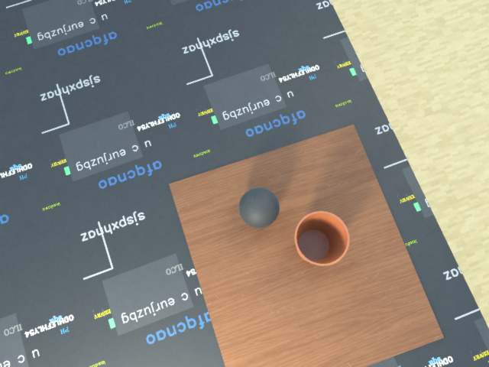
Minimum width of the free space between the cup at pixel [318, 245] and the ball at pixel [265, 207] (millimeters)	40 mm
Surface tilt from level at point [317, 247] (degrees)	0°
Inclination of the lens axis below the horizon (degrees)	75°
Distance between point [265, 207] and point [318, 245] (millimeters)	120 mm
